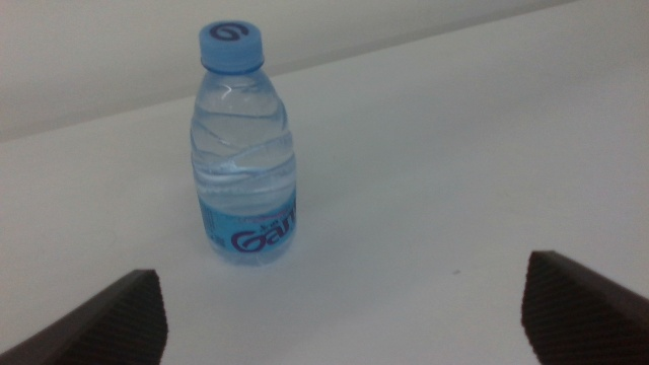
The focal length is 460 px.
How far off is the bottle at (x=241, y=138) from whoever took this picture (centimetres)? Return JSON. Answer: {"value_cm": 25.6}
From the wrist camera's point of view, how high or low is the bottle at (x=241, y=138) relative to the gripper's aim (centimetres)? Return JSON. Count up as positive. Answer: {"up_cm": 0.3}
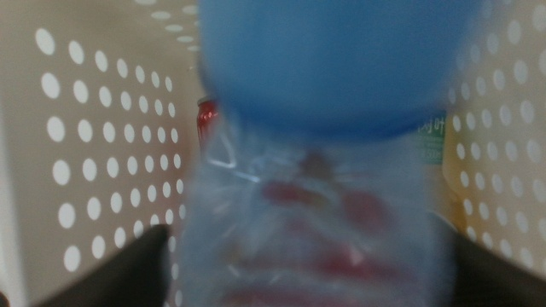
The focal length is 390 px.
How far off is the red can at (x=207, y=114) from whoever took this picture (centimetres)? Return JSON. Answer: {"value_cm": 18.2}
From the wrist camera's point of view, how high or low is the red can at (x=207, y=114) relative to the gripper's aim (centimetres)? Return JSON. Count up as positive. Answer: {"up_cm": 2.4}
